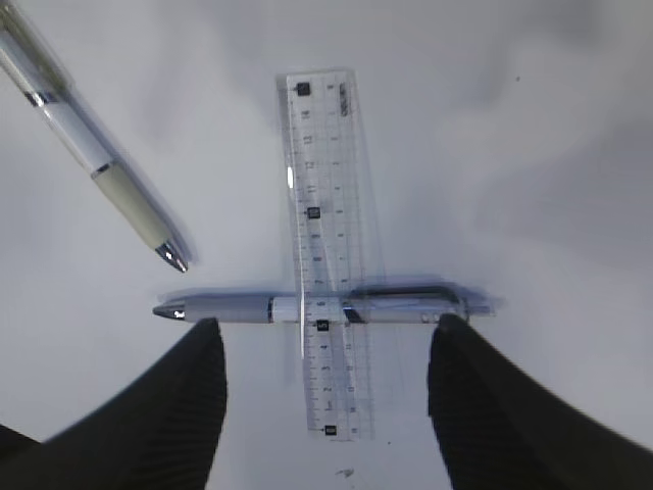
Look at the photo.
Prompt: Determine the vertical component, in the gripper camera image, of the pen at (26, 61)'s offset from the gripper's pointing line. Answer in cm. Digits only. Use signs: + is down.
Response: -4.9

Prompt: How far would the fingers have to move in a straight line to touch the ruler at (318, 101) in cm? Digits only.
Response: 10.7

Prompt: How far ahead of the fingertips is the pen at (26, 61), measured along the gripper's pointing direction in cm? Digits only.
Response: 11.3

